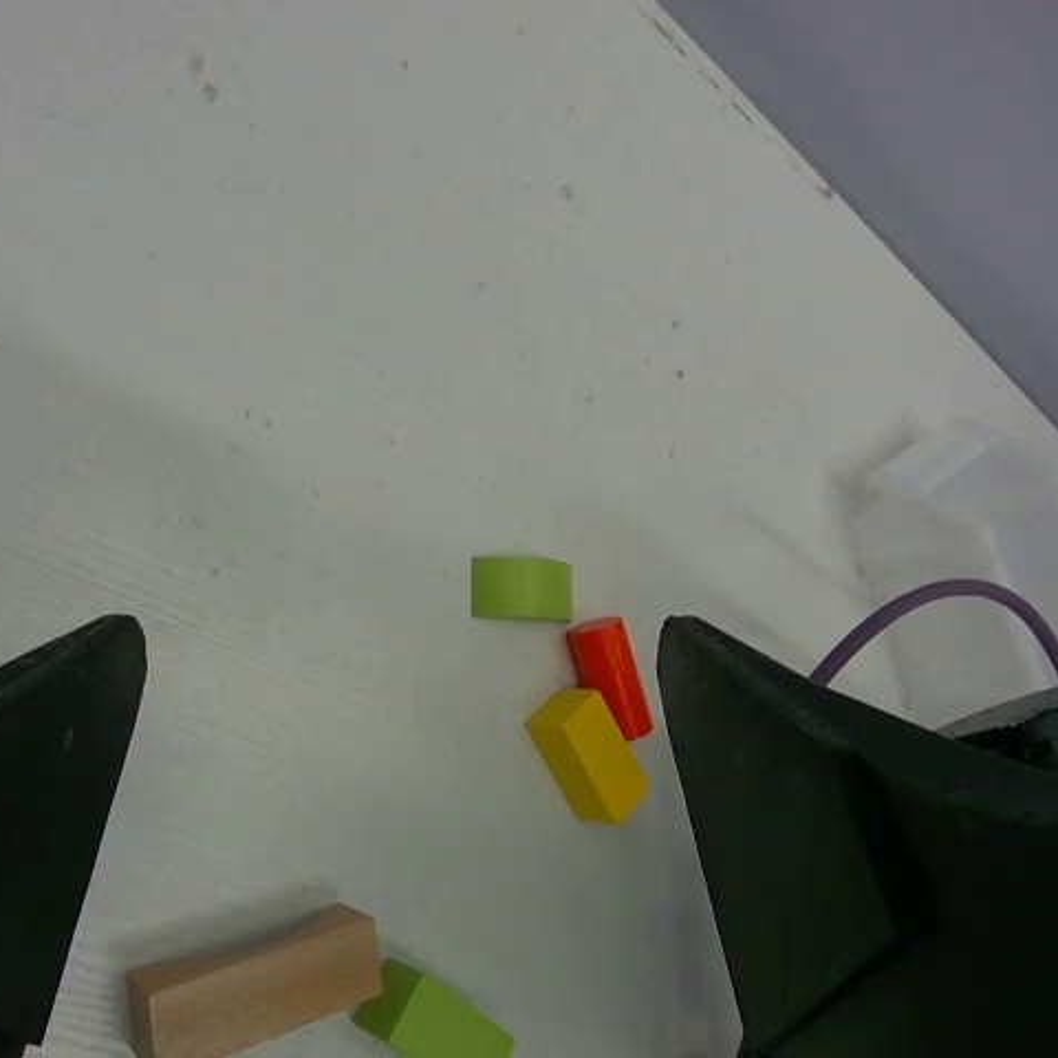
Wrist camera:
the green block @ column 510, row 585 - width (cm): 2.5
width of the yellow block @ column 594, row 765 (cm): 3.2
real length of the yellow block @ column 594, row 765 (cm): 5.8
